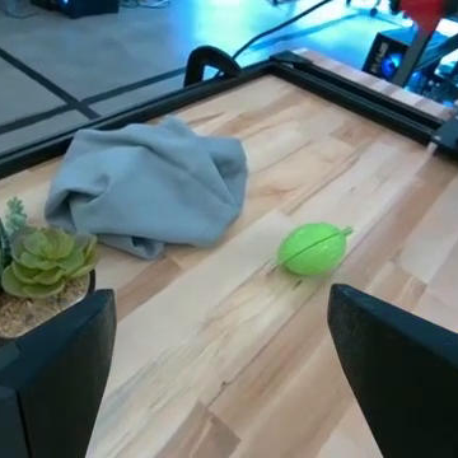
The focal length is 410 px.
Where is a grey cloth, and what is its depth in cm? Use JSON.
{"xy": [148, 191], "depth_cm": 39.3}
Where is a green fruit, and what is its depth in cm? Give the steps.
Position in the image: (312, 249)
Endpoints: (283, 242), (344, 255)
Apparent span = √((344 - 283)² + (255 - 242)²) = 62 px
Real span ≈ 5.7 cm
Distance = focal length × real span / apparent span = 410 × 5.7 / 62 = 37.7 cm
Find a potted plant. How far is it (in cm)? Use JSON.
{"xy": [6, 272], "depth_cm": 27.5}
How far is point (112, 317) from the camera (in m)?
0.102
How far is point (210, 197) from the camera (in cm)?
41.6
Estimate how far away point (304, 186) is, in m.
0.522
